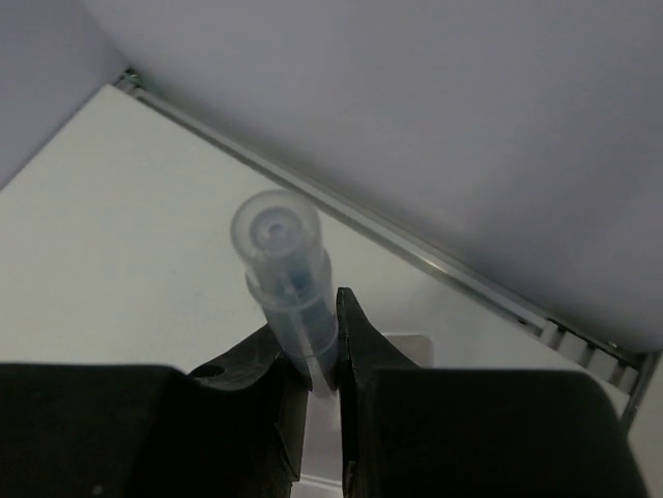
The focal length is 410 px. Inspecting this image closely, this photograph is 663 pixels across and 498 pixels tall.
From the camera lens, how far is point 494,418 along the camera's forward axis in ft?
0.103

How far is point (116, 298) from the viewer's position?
0.432 m

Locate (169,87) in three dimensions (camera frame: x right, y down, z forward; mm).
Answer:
(-227, -210, 536)

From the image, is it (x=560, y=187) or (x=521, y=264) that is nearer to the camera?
(x=560, y=187)

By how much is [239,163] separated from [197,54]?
12.1cm

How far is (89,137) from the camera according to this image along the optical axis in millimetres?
512

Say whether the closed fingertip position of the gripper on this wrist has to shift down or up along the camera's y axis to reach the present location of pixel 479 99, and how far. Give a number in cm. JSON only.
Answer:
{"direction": "up", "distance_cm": 10.7}

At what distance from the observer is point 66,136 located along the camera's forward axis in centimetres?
51.5

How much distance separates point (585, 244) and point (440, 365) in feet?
0.532

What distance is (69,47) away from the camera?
48.2 centimetres

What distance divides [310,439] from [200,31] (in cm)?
36.4

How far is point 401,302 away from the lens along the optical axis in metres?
0.399

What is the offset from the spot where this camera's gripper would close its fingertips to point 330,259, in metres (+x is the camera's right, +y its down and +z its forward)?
(-0.004, -0.005, 0.272)

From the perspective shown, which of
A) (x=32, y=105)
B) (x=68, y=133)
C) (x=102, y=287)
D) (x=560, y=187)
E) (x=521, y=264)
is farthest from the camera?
(x=68, y=133)

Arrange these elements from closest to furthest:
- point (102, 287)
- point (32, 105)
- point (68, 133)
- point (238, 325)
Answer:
point (238, 325)
point (102, 287)
point (32, 105)
point (68, 133)

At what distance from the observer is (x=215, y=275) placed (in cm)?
43.0

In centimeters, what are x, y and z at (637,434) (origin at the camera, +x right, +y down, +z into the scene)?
(24.7, 15.6, 33.4)

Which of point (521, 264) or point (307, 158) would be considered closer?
point (521, 264)

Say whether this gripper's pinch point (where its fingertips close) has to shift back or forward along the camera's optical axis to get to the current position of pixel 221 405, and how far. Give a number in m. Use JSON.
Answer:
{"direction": "back", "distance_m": 0.105}

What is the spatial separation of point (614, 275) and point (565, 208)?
3.20 inches

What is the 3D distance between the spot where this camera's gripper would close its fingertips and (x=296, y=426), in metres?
0.052

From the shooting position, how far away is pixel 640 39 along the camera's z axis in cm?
16.4

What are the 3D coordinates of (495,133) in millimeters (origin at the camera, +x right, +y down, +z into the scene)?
(99, -72, 259)

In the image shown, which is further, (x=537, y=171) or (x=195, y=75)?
(x=195, y=75)

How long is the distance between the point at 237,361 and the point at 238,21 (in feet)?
1.034

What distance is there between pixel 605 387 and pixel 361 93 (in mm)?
329

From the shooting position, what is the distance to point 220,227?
0.448 metres
